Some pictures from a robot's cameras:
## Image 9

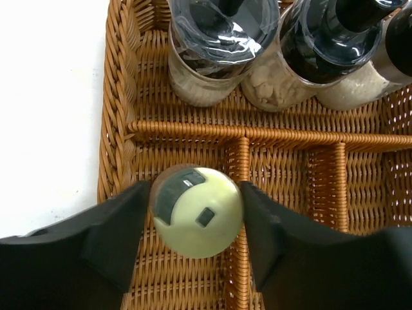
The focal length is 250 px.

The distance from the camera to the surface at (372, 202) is 261 millimetres.
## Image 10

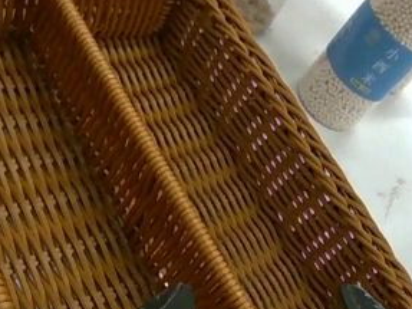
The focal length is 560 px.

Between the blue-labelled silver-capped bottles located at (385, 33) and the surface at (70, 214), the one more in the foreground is the surface at (70, 214).
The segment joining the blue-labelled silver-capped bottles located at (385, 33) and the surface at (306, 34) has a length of 129 millimetres.
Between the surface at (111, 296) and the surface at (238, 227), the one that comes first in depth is the surface at (111, 296).
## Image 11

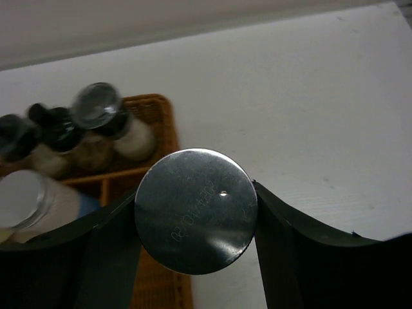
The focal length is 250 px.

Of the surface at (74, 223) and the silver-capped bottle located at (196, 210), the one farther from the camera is the silver-capped bottle located at (196, 210).
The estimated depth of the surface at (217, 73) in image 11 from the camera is 466 millimetres.
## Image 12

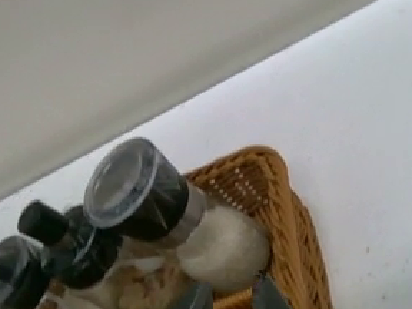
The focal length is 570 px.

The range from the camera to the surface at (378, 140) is 437 millimetres.
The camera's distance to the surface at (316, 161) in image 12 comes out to 464 millimetres.
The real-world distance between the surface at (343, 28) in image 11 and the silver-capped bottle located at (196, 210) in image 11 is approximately 519 millimetres.
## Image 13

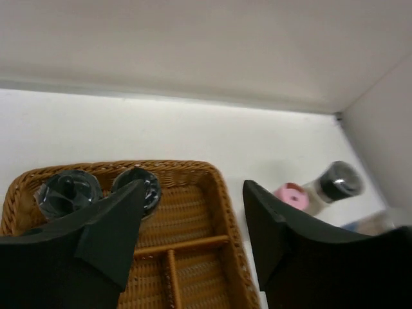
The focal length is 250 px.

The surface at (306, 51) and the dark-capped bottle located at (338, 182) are 299 millimetres apart.
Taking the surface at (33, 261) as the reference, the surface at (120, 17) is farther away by 347 millimetres.
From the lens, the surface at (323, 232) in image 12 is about 414 millimetres away.
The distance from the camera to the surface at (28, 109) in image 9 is 229 millimetres.
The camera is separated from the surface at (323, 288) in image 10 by 311 millimetres.
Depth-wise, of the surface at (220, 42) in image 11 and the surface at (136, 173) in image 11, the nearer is the surface at (136, 173) in image 11.
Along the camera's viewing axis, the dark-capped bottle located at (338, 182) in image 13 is 390 millimetres out.
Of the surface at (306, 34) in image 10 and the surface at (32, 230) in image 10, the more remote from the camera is the surface at (306, 34) in image 10.
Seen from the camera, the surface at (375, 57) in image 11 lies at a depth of 439 millimetres.
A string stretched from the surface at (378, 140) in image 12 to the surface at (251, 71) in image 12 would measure 201 millimetres.
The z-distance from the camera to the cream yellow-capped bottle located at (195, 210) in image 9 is 126 millimetres.
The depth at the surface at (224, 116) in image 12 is 583 millimetres.
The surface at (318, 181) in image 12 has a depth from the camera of 451 millimetres.
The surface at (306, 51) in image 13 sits 529 millimetres from the camera.
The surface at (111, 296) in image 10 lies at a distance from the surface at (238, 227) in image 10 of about 90 millimetres.
